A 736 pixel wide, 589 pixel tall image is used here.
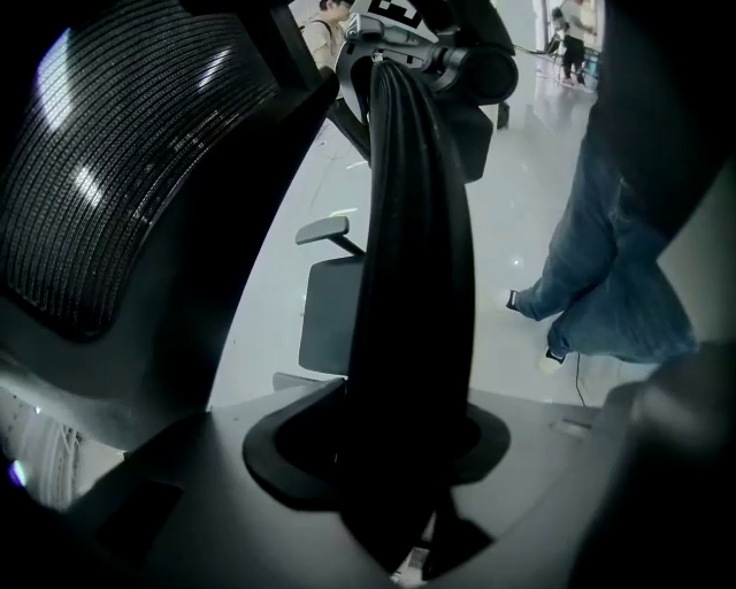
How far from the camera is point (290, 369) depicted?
134.8 cm

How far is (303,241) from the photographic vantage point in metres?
0.196

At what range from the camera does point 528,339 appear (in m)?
0.735

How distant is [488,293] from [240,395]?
250.0cm

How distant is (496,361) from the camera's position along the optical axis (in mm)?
774

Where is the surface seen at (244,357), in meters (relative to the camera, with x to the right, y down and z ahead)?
(-1.446, 0.726, 1.631)

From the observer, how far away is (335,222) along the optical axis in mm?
187

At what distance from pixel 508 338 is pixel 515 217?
2.599 feet

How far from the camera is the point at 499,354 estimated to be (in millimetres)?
776

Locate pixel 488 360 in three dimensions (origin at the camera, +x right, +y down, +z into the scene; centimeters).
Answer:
(61.7, 36.3, 79.5)

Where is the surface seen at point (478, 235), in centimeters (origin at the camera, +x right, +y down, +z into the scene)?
(68.1, -37.1, 98.2)

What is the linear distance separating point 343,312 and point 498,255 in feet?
3.156

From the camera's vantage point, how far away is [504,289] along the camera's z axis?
33.45 inches

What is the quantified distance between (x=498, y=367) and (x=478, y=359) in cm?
11.7

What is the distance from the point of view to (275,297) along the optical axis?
167.4 cm

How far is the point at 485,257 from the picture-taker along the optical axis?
36.76 inches

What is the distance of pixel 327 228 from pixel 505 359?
1.036 m

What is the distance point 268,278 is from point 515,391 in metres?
2.350
